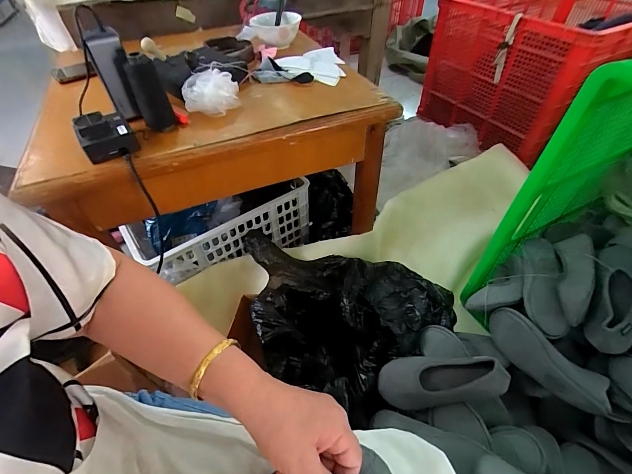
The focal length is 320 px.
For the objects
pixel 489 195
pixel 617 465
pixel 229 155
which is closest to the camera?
pixel 229 155

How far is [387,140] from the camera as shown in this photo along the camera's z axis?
1309mm

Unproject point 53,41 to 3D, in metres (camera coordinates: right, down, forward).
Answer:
(-0.686, -0.509, 0.841)

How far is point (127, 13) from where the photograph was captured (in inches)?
36.71

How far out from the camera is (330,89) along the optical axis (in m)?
0.640

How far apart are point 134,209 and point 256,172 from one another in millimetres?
218

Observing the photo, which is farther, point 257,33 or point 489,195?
point 489,195

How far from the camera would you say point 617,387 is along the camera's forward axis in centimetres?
62.4

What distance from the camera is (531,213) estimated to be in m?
0.726

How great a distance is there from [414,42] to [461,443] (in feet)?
7.329

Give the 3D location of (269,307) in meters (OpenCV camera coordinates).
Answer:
(-0.095, 0.143, 0.657)

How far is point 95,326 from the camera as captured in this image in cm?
29.9

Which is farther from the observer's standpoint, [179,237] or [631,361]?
[179,237]

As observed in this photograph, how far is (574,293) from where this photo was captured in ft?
2.087

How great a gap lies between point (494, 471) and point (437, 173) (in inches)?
39.87

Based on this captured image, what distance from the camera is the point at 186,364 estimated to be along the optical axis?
28.9 cm

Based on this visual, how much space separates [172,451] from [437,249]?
99.8cm

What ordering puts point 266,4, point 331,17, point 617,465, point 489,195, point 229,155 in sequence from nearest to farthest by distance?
point 229,155 < point 617,465 < point 266,4 < point 331,17 < point 489,195

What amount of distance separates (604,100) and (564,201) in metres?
0.314

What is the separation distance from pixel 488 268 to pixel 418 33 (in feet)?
5.788

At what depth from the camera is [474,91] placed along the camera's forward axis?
1.461 m

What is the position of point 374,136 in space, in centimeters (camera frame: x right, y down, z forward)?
(11.1, -19.0, 60.9)
